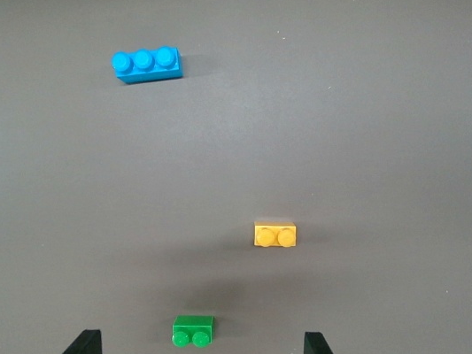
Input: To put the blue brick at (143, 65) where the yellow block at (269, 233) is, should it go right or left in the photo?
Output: Right.
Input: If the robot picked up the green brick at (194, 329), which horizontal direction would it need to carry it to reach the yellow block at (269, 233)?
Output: Right.
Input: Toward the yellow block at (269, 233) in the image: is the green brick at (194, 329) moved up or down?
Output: Up.
